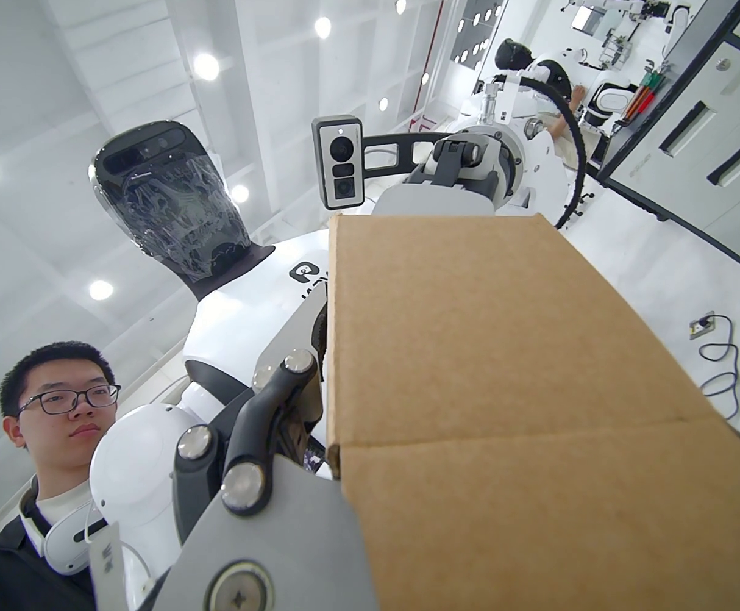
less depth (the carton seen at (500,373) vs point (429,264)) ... The carton seen at (500,373).
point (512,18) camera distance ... 487 cm.
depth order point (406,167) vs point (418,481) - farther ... Point (406,167).
